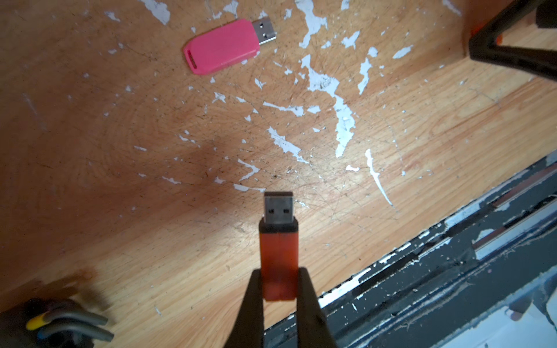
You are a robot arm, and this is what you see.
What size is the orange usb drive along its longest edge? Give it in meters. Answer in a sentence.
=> I make the orange usb drive about 0.048 meters.
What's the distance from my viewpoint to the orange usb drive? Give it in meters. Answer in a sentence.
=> The camera is 0.084 meters from the orange usb drive.
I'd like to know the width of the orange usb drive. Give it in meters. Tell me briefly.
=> The orange usb drive: about 0.016 meters.
